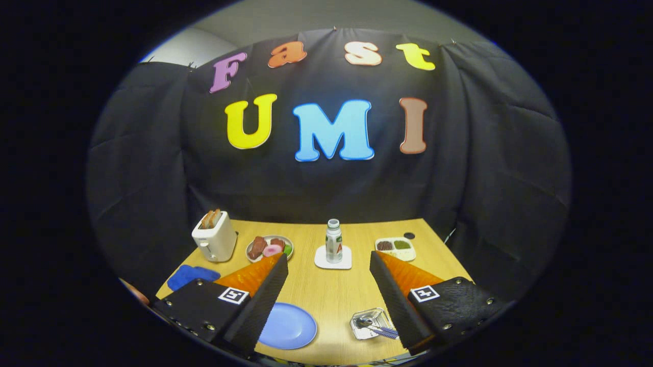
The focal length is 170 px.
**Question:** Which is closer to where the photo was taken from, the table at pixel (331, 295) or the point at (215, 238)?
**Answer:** the table at pixel (331, 295)

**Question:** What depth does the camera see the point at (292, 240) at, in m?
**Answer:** about 0.681 m

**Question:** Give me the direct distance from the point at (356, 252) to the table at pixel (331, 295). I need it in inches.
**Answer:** about 9.0 in

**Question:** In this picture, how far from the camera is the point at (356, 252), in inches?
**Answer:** about 23.3 in

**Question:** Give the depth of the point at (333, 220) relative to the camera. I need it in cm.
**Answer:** about 52.1 cm

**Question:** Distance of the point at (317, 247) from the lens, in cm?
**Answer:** about 63.4 cm

